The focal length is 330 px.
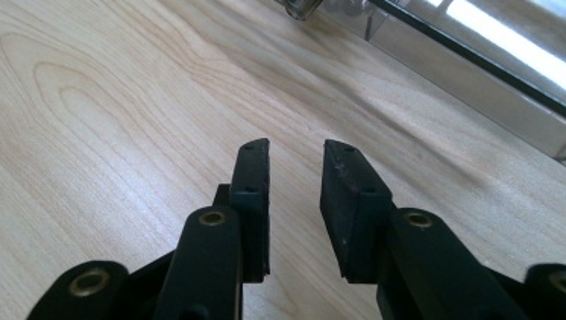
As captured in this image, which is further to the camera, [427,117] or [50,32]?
[50,32]

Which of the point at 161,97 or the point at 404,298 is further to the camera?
the point at 161,97

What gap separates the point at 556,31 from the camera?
14.1 cm

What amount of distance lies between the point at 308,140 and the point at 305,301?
0.065 m

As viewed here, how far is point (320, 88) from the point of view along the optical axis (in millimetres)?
146

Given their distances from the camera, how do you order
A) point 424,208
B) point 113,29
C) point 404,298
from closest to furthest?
point 404,298, point 424,208, point 113,29

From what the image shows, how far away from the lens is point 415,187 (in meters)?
0.135

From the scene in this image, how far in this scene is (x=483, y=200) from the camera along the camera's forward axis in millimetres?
132

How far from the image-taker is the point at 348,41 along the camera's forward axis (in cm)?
14.9

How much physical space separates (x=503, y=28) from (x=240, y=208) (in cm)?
14.1

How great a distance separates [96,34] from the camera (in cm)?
16.2

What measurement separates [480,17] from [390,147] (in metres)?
0.070

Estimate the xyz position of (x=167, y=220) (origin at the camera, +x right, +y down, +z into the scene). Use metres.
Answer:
(-0.050, 0.026, 0.142)

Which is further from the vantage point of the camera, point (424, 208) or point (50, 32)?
point (50, 32)

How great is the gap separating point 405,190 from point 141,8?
0.501 ft

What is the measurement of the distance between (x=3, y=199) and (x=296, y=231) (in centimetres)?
14.0

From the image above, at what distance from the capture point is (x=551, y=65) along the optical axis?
13.9 cm

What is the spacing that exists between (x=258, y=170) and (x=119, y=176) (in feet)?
0.306

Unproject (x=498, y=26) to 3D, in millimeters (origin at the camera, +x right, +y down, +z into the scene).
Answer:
(92, -57, 144)

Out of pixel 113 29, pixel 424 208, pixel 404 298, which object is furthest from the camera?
pixel 113 29

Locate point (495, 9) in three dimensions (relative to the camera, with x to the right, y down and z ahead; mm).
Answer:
(92, -65, 145)

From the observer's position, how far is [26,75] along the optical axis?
16.2 centimetres

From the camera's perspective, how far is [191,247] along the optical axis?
6.2 cm
